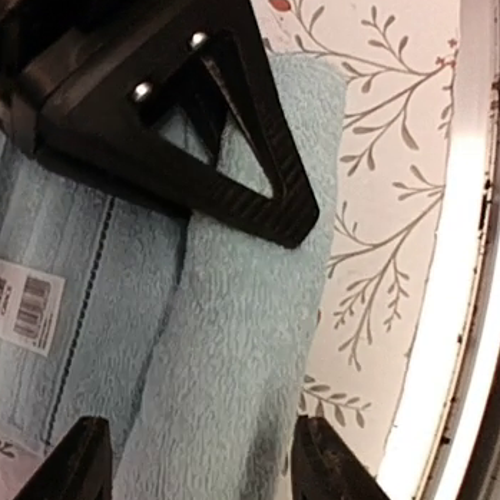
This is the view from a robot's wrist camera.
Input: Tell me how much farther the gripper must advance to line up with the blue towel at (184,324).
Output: around 4.6cm
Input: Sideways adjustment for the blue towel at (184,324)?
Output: 0.5cm left
